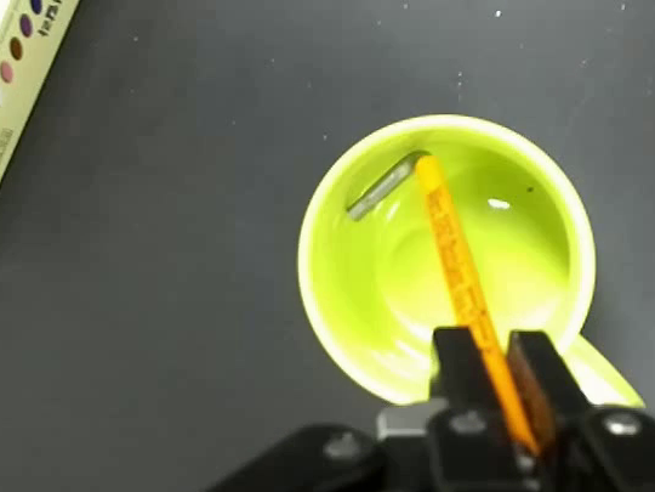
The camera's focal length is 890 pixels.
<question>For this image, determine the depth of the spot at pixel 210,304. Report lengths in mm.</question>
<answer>It's roughly 377mm from the lens.</answer>
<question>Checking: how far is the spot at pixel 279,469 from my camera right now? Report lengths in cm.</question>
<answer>Depth: 11.4cm.</answer>
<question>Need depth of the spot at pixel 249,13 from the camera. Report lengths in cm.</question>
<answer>Depth: 37.0cm.</answer>
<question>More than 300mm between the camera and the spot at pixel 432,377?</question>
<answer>no</answer>
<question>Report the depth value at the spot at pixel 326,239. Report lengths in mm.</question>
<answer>About 276mm from the camera.</answer>
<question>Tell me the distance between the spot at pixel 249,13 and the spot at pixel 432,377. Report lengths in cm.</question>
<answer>Straight line: 24.9cm.</answer>
